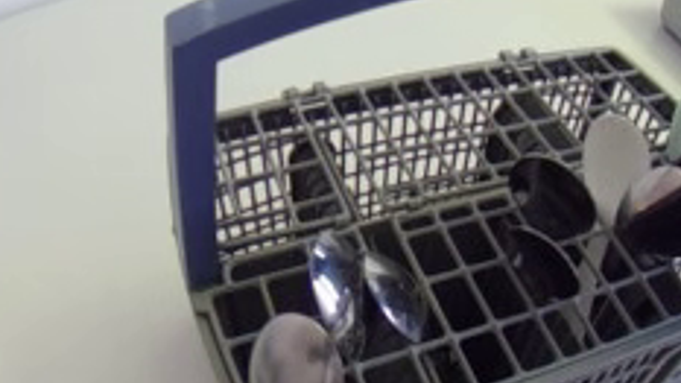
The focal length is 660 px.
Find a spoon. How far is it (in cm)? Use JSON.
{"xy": [296, 363], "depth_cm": 17.1}
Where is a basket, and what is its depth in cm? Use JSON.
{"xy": [647, 331], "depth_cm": 19.8}
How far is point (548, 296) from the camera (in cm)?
20.2
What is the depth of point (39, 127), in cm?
42.9
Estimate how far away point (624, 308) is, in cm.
20.3
